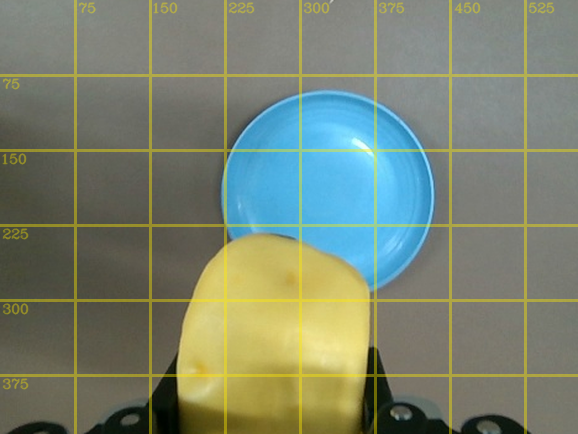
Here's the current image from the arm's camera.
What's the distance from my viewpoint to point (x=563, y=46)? 40.5 centimeters.
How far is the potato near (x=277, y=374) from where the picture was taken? 12.8 centimeters.
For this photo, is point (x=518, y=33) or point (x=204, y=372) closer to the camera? Point (x=204, y=372).
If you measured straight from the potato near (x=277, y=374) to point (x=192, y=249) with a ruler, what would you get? 37.8 centimeters.
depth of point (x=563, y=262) 45.1 centimeters.
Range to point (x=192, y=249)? 49.3 centimeters.
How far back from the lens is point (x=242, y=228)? 46.5 centimeters.
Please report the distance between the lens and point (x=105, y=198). 49.1 centimeters.
